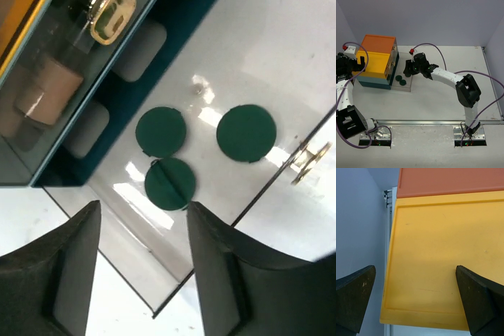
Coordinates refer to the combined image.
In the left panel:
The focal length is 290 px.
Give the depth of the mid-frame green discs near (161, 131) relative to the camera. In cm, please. ~29.1 centimeters
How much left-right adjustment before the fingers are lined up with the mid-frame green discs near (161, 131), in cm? right: 1.8 centimeters
